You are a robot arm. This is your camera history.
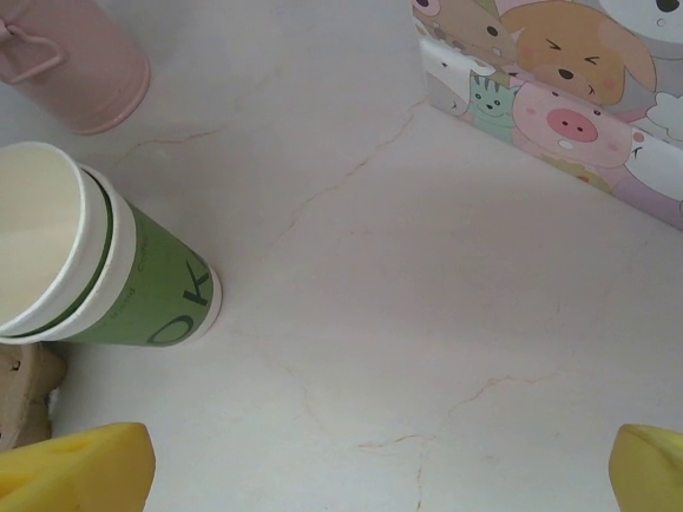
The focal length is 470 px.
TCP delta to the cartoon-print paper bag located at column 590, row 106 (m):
right 0.102; up 0.048; forward 0.172
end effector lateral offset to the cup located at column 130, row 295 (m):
left 0.122
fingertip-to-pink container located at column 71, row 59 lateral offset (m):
left 0.217
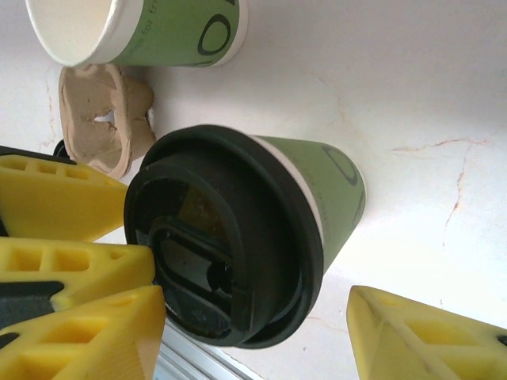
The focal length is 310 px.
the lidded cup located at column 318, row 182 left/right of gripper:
right
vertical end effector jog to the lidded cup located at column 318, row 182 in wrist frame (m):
up 0.020
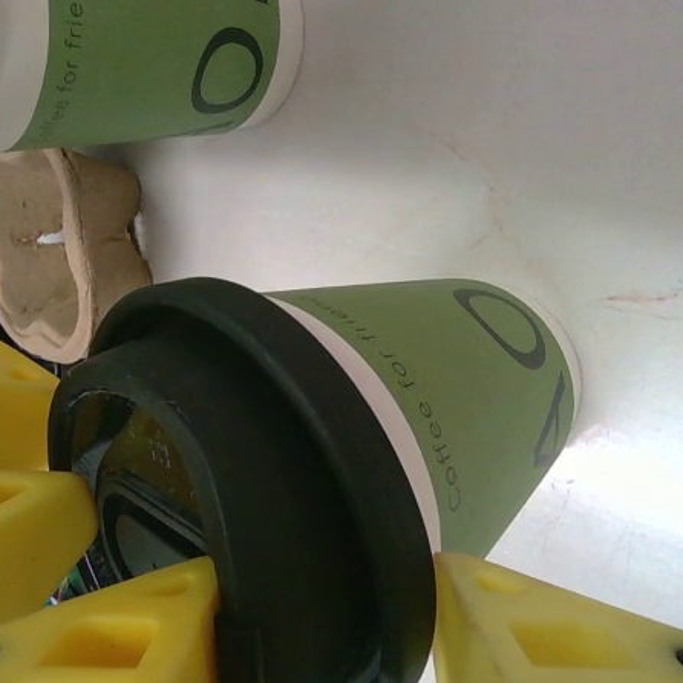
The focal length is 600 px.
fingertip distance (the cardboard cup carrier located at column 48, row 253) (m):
0.277
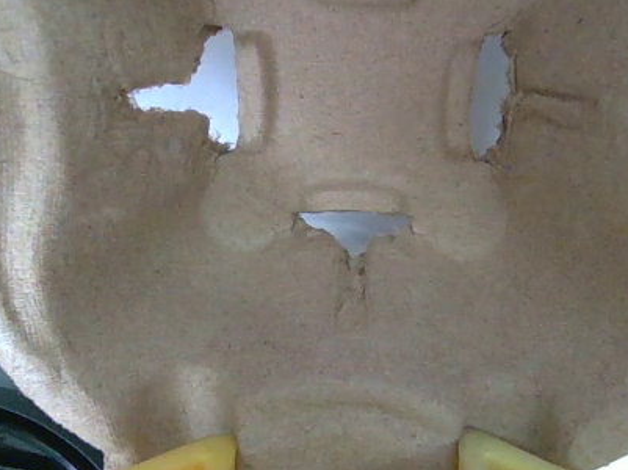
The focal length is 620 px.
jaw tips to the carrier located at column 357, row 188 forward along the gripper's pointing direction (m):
0.035
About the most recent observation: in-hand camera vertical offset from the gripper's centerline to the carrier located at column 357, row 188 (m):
up 0.032
